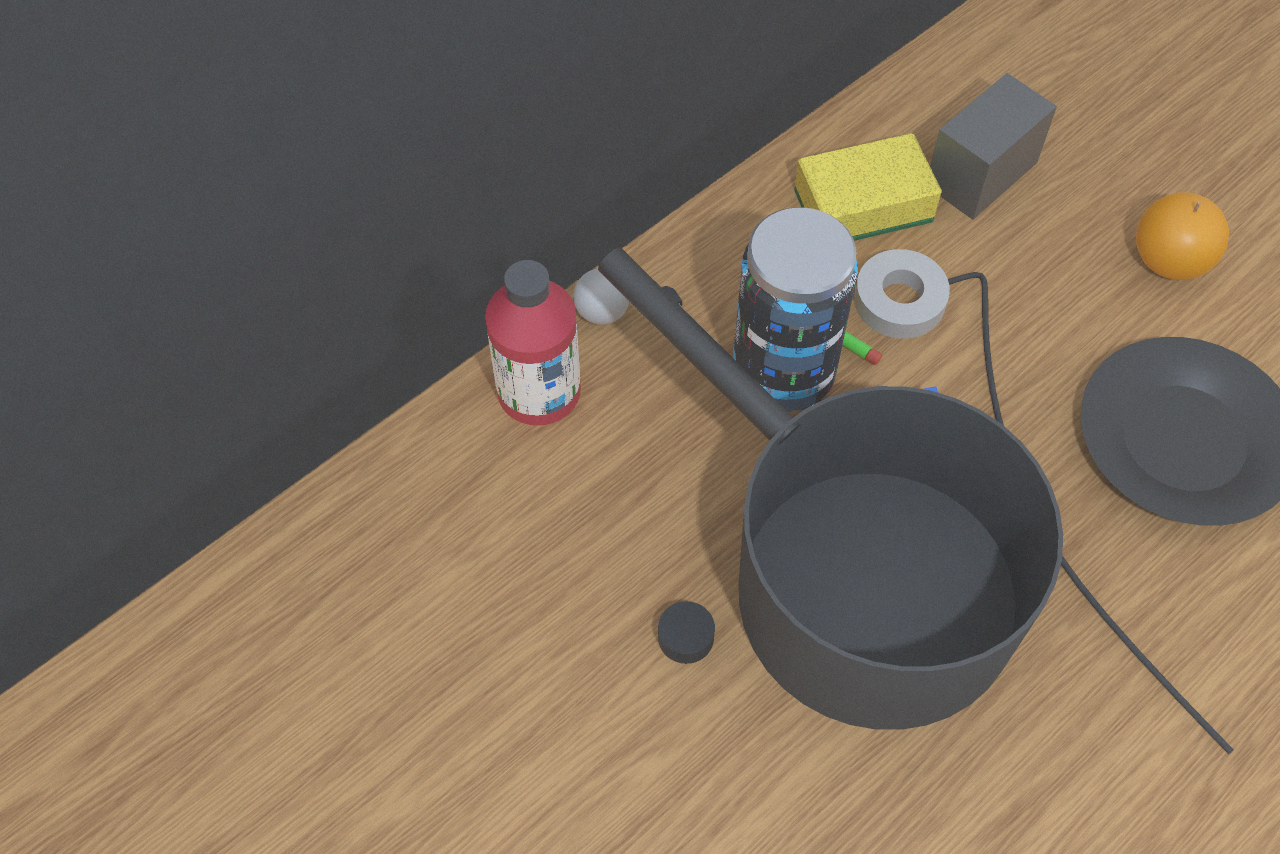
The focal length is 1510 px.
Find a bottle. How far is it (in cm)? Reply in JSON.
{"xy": [534, 346], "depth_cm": 103.2}
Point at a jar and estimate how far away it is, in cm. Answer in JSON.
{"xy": [795, 304], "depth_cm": 100.7}
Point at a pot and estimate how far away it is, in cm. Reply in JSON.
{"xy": [877, 537], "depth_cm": 106.9}
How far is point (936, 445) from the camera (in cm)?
104.5
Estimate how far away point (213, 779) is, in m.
0.986
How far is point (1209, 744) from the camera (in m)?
0.998
